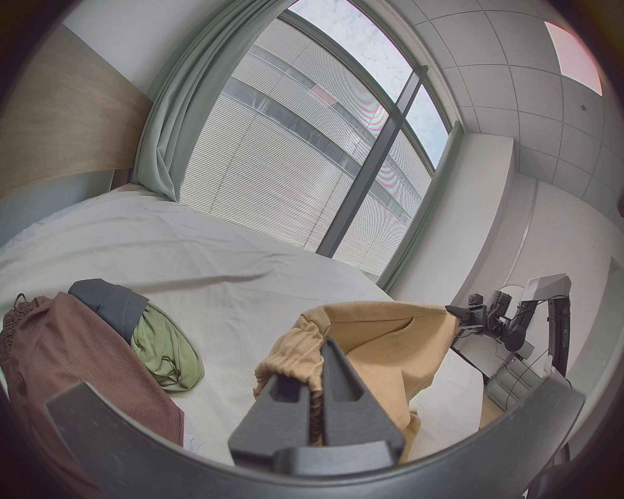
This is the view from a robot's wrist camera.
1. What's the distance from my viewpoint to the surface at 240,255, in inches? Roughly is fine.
Approximately 26 in.
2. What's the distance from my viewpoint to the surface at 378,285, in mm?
Approximately 1989 mm.
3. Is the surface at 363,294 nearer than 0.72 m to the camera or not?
No.
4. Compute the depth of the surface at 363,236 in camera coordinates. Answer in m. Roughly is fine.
Approximately 1.67 m.
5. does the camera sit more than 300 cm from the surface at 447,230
No.
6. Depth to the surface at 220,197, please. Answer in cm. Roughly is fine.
Approximately 100 cm.
